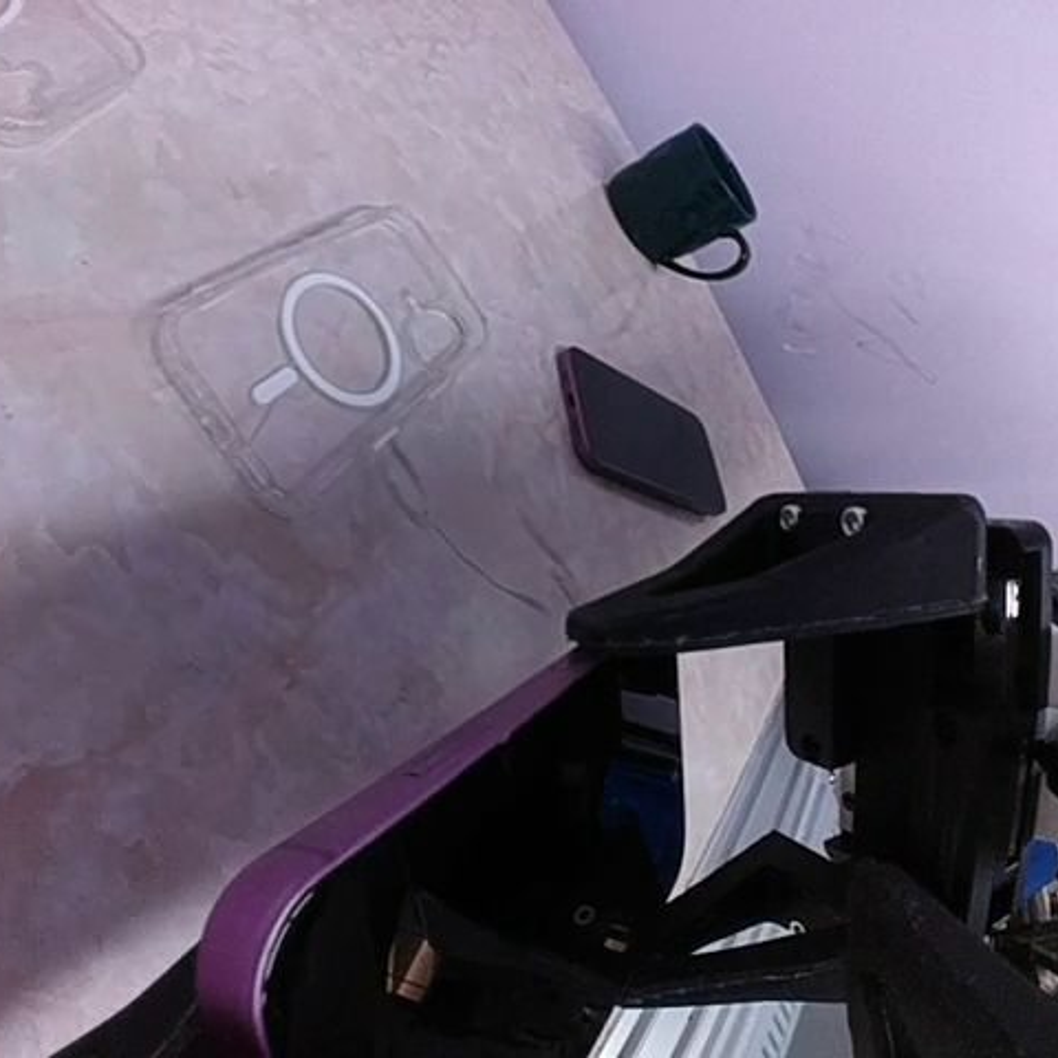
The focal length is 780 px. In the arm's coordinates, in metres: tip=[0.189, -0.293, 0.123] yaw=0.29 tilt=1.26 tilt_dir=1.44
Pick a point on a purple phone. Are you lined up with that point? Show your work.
Purple phone: at (404, 904)
Spot straight below the gripper: (193, 921)
Offset right in the picture ≈ -0.024 m, after correcting for the viewing angle (in raw pixels, the point is right of the landing spot)
Offset up in the picture ≈ 0.000 m
Picture right, in the arm's axes = (cos(yaw), sin(yaw)) = (cos(0.29), sin(0.29)) = (0.958, 0.286)
Picture up, in the arm's axes = (-sin(yaw), cos(yaw)) = (-0.286, 0.958)
Move = offset right × picture right + offset up × picture up = -0.024 × (0.958, 0.286) + 0.000 × (-0.286, 0.958) = (-0.023, -0.007) m
Target = tip + move = (0.189, -0.293) + (-0.023, -0.007) = (0.166, -0.300) m
Length of the move = √((-0.023)² + (-0.007)²) = 0.024 m
Lined up (within 0.02 m)? 0.024 ≥ 0.02, so no
